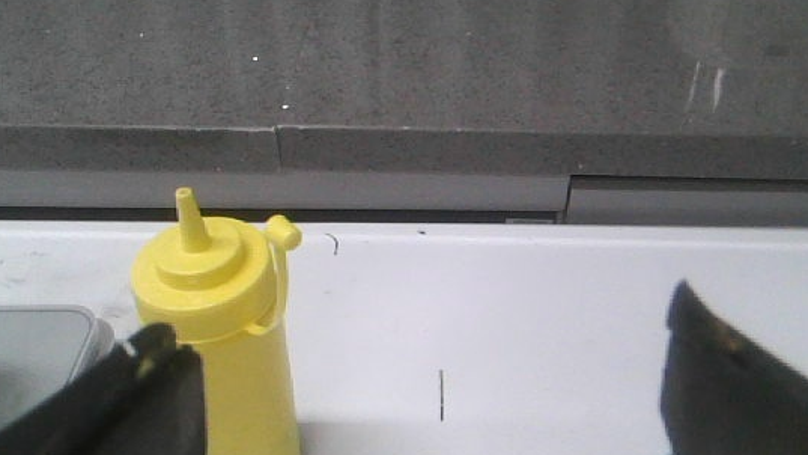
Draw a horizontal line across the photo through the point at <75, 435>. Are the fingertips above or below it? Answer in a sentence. The fingertips appear above the point at <75, 435> in the photo.
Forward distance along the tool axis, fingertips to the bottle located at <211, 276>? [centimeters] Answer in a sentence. In the pointing direction, the distance still to close between the jaws and the bottle located at <211, 276> is 17.3 cm.
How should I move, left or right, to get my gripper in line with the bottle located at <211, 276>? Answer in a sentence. With respect to the fingers, the bottle located at <211, 276> is located on the left.
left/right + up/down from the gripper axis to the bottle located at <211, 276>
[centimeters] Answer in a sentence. In the end effector's frame, pointing the fingers straight at the bottle located at <211, 276> calls for a shift of 8.7 cm to the left and 7.8 cm down.
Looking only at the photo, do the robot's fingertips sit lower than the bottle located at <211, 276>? Yes.
